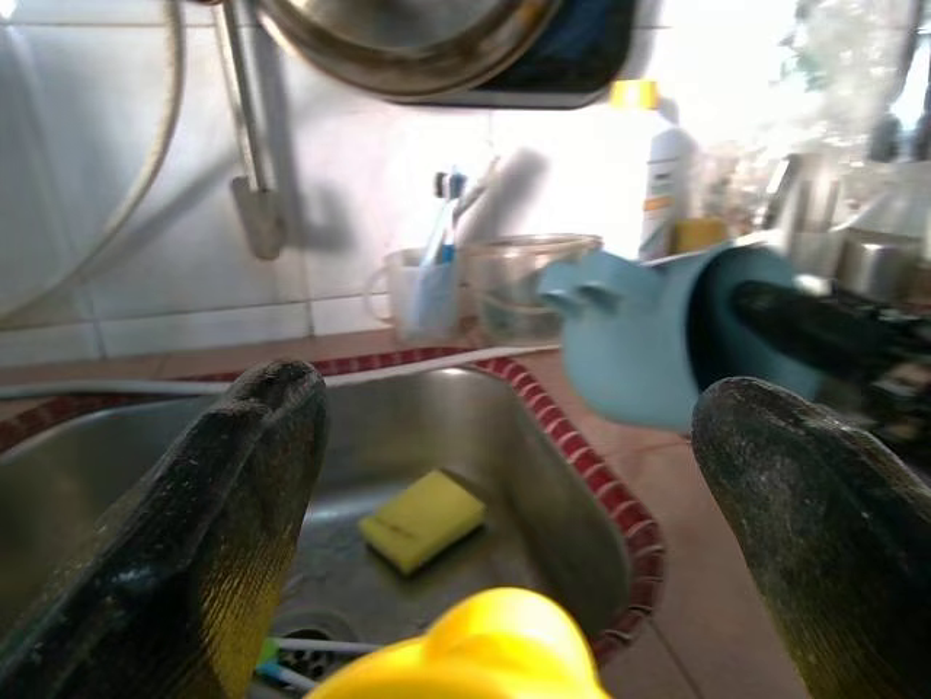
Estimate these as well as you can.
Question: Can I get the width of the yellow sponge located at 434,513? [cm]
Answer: 9.6

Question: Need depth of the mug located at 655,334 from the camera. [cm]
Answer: 23.2

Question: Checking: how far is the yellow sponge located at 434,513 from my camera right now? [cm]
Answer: 53.1

